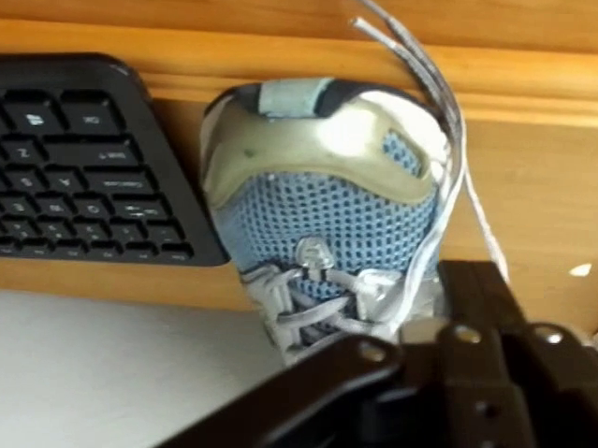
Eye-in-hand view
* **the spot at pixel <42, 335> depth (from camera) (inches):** 19.8
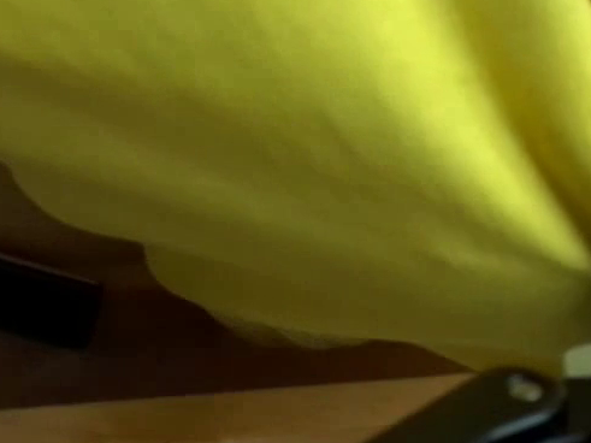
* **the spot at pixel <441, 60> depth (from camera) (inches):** 6.4
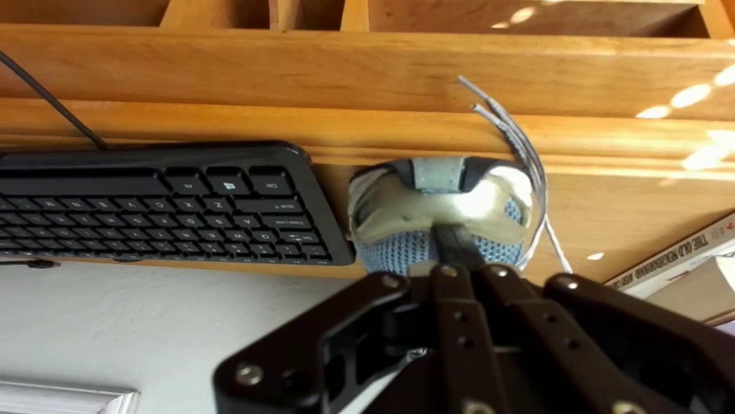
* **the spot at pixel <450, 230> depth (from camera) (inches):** 6.3
